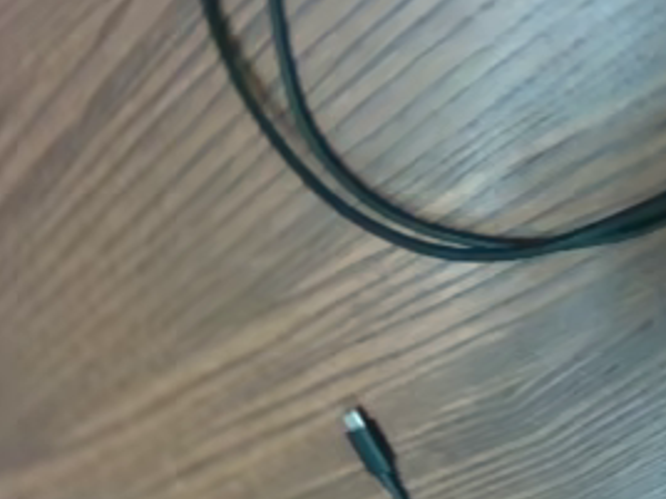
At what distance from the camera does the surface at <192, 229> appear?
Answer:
32.3 cm.
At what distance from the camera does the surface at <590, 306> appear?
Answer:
27.0 cm.
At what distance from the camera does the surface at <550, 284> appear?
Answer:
27.4 cm.
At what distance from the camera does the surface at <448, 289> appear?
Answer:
28.9 cm.
